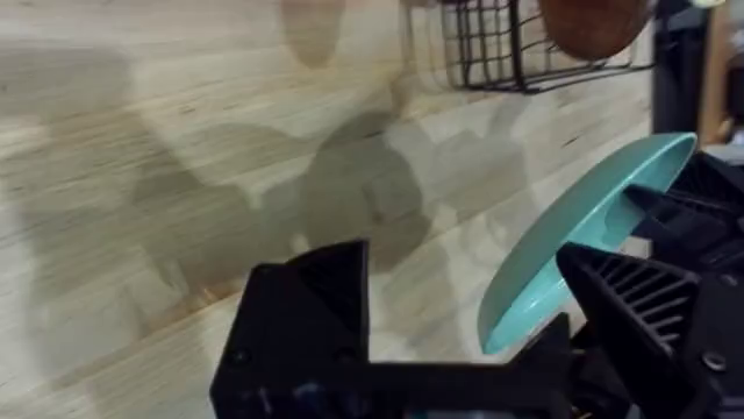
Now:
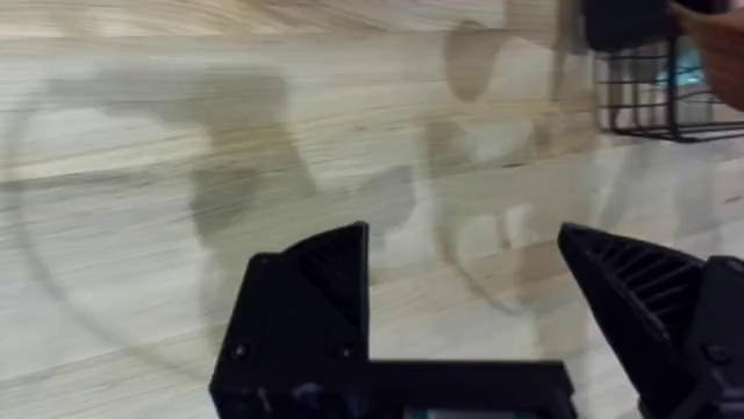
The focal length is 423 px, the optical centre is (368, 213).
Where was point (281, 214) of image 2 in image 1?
[97, 232]
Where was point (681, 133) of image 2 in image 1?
[527, 84]
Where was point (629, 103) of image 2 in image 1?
[478, 57]
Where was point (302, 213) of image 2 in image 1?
[127, 226]
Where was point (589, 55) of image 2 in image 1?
[436, 8]
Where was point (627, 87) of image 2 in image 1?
[475, 41]
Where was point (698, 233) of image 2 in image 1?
[547, 176]
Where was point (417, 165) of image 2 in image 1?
[272, 146]
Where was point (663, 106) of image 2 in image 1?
[508, 58]
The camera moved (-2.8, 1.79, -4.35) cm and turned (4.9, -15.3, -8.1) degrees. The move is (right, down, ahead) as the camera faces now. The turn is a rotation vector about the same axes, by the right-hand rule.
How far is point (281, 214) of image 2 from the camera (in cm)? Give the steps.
Match in image 1: (97, 232)
Lens distortion: small
With the camera's turn undone = (97, 232) rotated by (-4.9, 15.3, 8.1) degrees = (233, 237)
Shift in x = 233 - 281 = -48 px
Pixels from centre = 233 - 368 = -135 px
Depth = (focal length × move right - pixels from centre × move ahead) / shift = (423 × (-2.8) - (-135) × (-4.35)) / (-48) = (-1184.4 - 587.25) / (-48) = -1771.65 / (-48) = 36.9 cm
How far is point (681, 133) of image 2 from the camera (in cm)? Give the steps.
Match in image 1: (527, 84)
Lens distortion: small
With the camera's turn undone = (527, 84) rotated by (-4.9, 15.3, 8.1) degrees = (686, 141)
Shift in y = 141 - 133 = 8 px, too small to triangulate
Estimated depth ≈ 56.2 cm
